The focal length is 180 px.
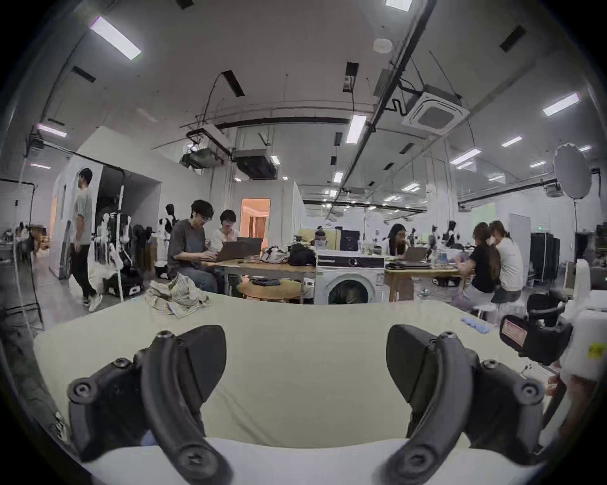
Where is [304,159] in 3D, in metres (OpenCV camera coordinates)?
(0.054, -4.099, 8.182)

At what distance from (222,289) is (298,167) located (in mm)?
7807

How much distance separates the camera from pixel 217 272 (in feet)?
5.36

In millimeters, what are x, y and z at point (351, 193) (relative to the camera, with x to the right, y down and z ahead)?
(2394, -2495, 8588)

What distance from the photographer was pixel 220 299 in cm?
100.3

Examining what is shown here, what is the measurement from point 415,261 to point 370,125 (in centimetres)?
347.3

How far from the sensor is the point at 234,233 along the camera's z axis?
2.33 metres

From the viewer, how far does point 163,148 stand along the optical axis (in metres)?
4.52

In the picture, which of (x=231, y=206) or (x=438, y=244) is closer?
(x=438, y=244)

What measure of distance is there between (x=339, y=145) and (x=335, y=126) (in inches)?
53.10

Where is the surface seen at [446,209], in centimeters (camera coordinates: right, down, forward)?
(517.5, -123.9, 515.0)

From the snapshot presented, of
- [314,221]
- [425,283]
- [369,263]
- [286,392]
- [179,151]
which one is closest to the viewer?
[286,392]

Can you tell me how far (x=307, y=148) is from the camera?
24.602 feet

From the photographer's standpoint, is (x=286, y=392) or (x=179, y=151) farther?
(x=179, y=151)

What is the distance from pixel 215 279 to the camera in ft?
4.95

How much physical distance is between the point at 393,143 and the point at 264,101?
5.37m

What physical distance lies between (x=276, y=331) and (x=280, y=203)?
236.67 inches

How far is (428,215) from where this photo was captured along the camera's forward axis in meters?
5.79

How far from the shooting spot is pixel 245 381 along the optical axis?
0.38 metres

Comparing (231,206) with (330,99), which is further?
(231,206)

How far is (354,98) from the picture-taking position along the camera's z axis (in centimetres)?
404.9

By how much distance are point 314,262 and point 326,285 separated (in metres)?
0.23

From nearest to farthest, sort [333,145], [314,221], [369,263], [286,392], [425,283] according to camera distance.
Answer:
[286,392] < [369,263] < [425,283] < [333,145] < [314,221]
